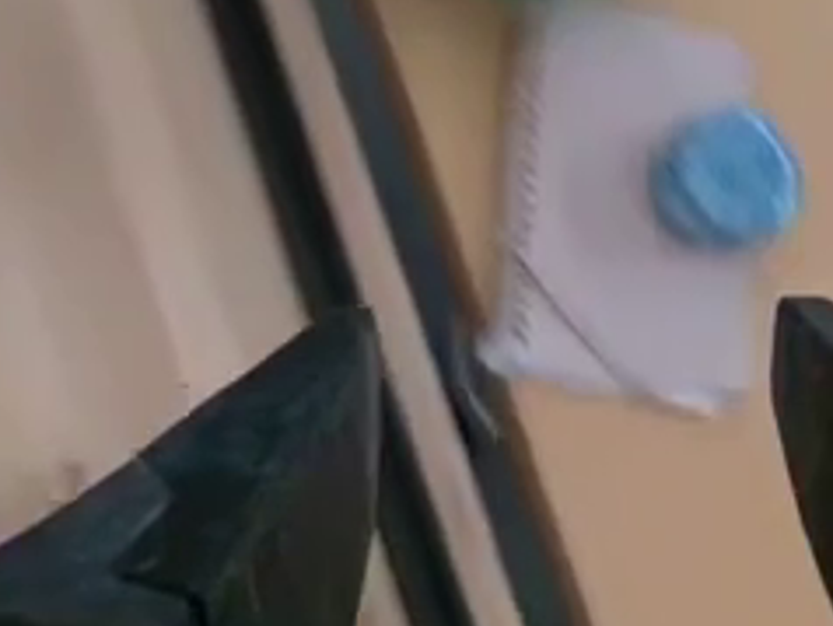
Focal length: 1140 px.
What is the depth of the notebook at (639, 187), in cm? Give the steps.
True span ≈ 18.1 cm
Endpoints: (613, 393), (661, 19)
Span in the image = √((661 − 613)² + (393 − 19)²) = 377 px
Distance from the camera = focal length × true span ÷ span in the image = 1140 × 18.1 ÷ 377 = 54.7 cm
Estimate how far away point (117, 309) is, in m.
0.43
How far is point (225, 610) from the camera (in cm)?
6.1
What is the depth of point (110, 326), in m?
0.42
